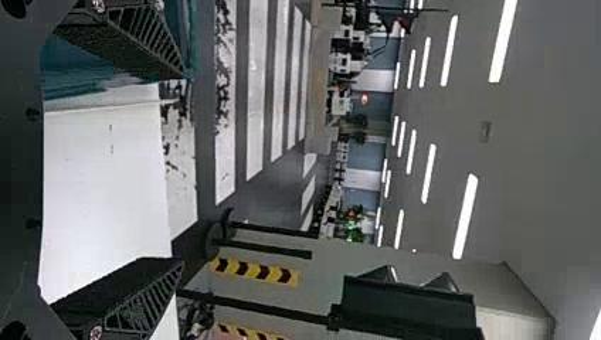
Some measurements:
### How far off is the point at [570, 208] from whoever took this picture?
2.16 m.

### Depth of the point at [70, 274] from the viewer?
0.48 m.

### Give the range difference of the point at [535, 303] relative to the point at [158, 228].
1.68 m.

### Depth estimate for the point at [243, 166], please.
3.24 m.

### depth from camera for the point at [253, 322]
2.71 m.

